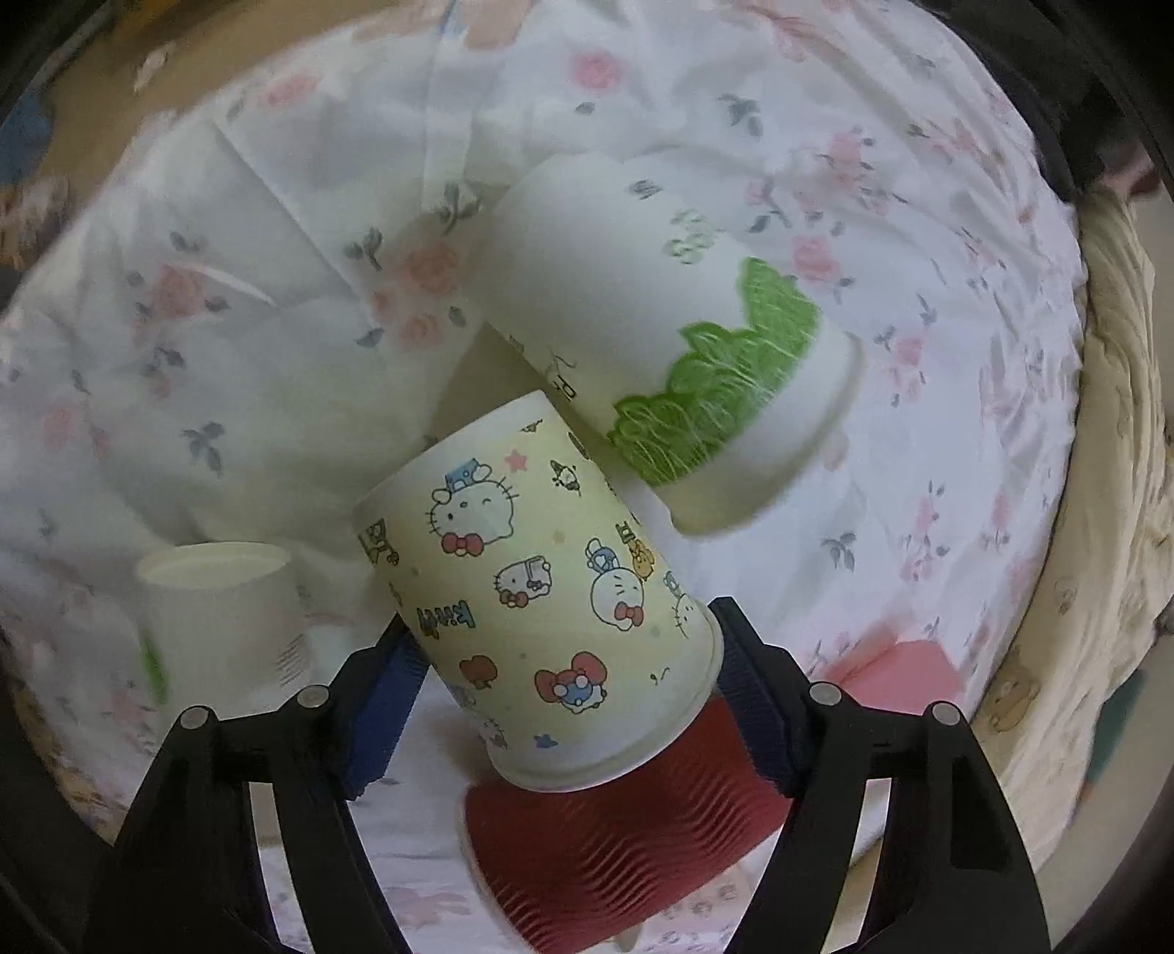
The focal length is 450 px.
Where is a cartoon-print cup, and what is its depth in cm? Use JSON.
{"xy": [532, 588], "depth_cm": 7.7}
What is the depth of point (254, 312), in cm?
10.8
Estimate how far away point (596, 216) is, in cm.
7.8
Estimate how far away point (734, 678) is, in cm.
9.7
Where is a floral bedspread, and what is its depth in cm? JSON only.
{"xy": [250, 329], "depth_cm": 10.9}
